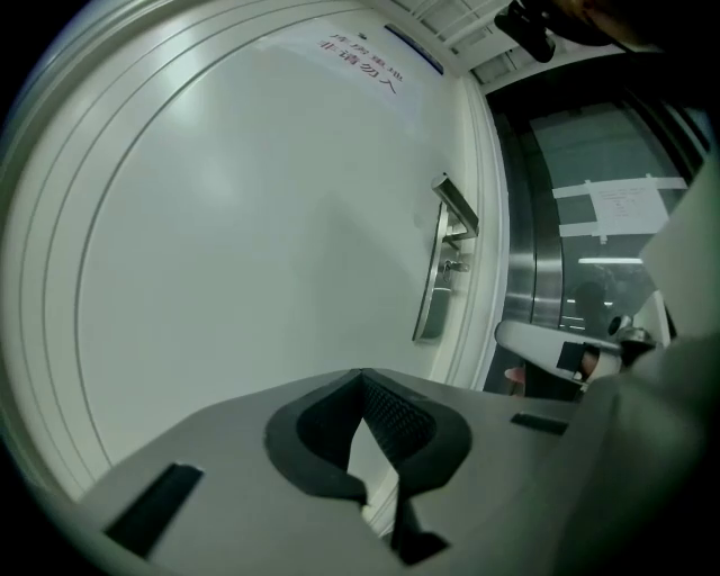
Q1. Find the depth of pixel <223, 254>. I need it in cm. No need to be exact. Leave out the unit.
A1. 13

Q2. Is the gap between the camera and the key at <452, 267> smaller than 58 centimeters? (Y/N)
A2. Y

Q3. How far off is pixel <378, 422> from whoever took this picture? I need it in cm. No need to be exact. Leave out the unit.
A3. 8

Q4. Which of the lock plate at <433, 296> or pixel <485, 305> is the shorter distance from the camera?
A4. lock plate at <433, 296>

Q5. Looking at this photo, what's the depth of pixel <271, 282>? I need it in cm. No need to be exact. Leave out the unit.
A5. 15

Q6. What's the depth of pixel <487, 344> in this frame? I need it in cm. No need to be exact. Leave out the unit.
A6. 31

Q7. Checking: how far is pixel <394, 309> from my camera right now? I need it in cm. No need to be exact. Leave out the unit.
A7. 23

